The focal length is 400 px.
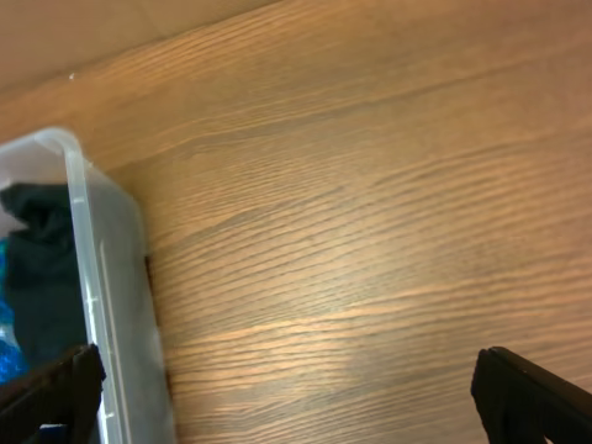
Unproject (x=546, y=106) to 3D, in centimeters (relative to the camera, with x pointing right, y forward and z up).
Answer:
(25.5, 40.8, 11.7)

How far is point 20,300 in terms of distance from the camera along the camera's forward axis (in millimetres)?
355

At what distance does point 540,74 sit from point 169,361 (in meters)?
0.483

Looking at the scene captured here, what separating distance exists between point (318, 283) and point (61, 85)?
0.422 m

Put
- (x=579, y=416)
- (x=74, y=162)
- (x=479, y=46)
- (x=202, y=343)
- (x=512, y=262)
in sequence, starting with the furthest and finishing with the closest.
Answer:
1. (x=479, y=46)
2. (x=202, y=343)
3. (x=512, y=262)
4. (x=74, y=162)
5. (x=579, y=416)

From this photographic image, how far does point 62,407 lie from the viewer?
7.9 cm

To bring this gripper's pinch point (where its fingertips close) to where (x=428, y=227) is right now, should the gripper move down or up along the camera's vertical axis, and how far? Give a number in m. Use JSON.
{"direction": "up", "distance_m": 0.029}

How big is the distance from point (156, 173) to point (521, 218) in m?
0.387

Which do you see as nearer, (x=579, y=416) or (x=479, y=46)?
(x=579, y=416)

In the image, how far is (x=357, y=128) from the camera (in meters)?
0.433

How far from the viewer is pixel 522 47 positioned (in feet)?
1.403

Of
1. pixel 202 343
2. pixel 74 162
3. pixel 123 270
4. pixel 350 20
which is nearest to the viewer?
pixel 74 162

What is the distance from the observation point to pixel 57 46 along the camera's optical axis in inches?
19.00

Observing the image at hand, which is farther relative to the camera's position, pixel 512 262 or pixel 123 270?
pixel 512 262

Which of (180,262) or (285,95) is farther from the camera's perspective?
(285,95)

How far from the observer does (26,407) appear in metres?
0.067

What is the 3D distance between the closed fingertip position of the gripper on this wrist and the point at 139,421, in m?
0.260

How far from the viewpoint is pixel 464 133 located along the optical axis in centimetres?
41.4

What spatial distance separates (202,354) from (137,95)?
32.0 centimetres

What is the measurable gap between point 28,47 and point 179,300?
0.362 metres

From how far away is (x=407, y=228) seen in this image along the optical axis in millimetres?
399

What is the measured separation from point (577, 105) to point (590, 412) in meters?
0.441

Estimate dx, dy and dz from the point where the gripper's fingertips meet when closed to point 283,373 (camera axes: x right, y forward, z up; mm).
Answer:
(-10, 289, -110)

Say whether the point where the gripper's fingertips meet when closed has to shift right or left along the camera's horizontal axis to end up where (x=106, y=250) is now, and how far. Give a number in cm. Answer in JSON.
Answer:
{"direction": "left", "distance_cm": 15.2}

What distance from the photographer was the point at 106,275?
0.309 metres

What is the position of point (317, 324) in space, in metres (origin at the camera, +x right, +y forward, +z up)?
(0.021, 0.389, -0.100)

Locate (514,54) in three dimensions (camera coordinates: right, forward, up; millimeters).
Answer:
(233, 427, 178)
